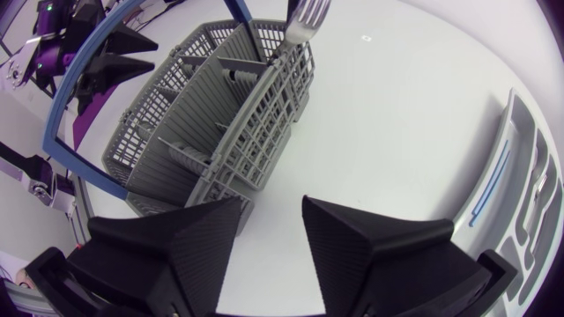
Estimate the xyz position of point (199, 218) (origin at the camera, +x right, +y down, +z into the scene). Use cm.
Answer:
(-2.8, 2.6, 6.8)

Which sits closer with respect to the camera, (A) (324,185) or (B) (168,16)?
(A) (324,185)

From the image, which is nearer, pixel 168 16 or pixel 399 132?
pixel 399 132

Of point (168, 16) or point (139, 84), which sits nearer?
point (139, 84)

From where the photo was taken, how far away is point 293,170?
237 millimetres

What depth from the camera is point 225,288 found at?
0.192 m

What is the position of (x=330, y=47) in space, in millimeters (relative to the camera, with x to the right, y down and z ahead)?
(99, -179, 312)

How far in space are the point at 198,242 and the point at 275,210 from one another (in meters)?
0.167

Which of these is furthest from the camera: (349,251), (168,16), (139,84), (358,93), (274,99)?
(168,16)

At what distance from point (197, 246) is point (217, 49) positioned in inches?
7.26

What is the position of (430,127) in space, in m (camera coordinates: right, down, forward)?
(0.216, -0.029, 0.213)

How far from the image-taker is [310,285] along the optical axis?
0.176 meters

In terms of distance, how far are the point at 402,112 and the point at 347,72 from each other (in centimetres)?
10.4

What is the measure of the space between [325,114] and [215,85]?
14.5 centimetres

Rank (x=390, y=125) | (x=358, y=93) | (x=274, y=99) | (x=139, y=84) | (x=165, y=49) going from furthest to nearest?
(x=165, y=49)
(x=139, y=84)
(x=358, y=93)
(x=390, y=125)
(x=274, y=99)

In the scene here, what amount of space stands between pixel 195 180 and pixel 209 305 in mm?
171

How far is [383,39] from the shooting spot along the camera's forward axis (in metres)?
0.298

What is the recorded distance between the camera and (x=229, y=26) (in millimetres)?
215

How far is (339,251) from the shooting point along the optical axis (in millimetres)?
71

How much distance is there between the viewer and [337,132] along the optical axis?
0.244 m

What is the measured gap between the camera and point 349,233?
65mm

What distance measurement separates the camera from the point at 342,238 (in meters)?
0.070

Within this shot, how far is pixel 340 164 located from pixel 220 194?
0.143 m
